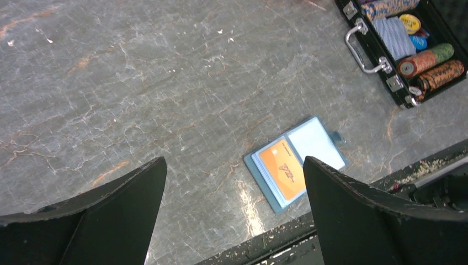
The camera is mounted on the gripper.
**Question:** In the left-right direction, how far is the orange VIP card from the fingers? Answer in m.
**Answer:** Right: 0.076 metres.

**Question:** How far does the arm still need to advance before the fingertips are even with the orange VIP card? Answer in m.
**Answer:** About 0.124 metres.

